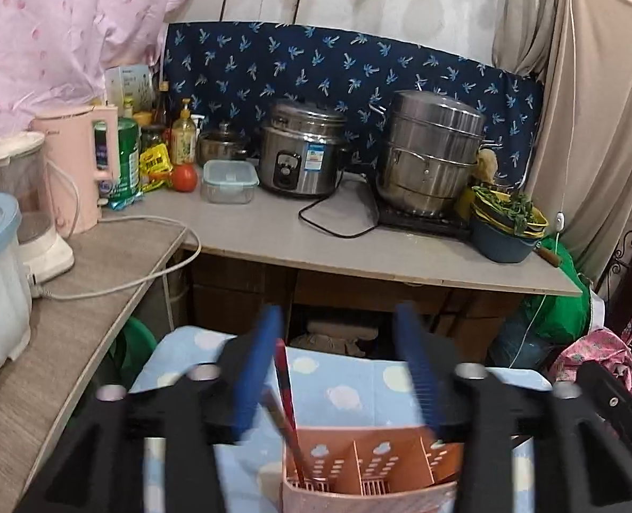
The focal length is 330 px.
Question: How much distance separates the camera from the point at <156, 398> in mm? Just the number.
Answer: 78

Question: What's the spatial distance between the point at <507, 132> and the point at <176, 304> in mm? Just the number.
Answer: 1232

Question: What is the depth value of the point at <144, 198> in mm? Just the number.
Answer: 789

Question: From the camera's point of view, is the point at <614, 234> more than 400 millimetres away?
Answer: Yes

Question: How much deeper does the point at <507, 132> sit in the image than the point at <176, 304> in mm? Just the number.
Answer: 166

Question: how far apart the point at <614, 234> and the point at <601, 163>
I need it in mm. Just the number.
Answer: 309

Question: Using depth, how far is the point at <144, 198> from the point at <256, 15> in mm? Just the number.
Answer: 794

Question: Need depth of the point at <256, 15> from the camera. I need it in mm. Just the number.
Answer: 964

